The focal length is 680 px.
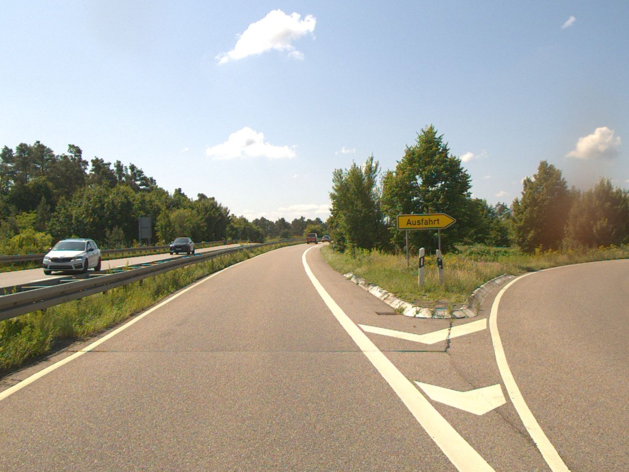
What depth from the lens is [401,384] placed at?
743cm

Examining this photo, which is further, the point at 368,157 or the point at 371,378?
the point at 368,157

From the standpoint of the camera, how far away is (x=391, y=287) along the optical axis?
697 inches

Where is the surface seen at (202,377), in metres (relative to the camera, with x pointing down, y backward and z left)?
(1.52, -7.62, 1.26)

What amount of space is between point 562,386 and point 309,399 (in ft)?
9.28

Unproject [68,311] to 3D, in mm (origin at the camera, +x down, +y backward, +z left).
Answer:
(1249, -11685, 4282)

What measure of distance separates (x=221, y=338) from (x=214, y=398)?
419 centimetres

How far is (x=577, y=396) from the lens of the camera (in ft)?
22.9

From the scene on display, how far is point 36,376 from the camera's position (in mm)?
7715

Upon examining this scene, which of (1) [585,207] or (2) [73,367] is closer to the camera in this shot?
(2) [73,367]

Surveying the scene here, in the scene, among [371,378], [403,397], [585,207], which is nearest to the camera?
[403,397]

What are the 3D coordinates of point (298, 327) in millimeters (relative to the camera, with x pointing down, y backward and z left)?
(1533, -12018, 289)

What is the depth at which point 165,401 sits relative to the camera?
6510mm

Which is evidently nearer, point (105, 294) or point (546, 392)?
point (546, 392)

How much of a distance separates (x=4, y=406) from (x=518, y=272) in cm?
2492

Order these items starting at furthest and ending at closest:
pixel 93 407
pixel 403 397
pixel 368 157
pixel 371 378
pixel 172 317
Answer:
1. pixel 368 157
2. pixel 172 317
3. pixel 371 378
4. pixel 403 397
5. pixel 93 407

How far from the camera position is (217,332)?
1143cm

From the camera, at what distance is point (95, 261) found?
31154 millimetres

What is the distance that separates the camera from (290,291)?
19898 mm

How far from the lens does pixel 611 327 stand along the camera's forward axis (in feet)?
40.3

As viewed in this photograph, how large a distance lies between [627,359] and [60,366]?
7289 mm

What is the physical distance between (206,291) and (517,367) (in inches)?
503

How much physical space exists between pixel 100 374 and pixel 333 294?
11.2m
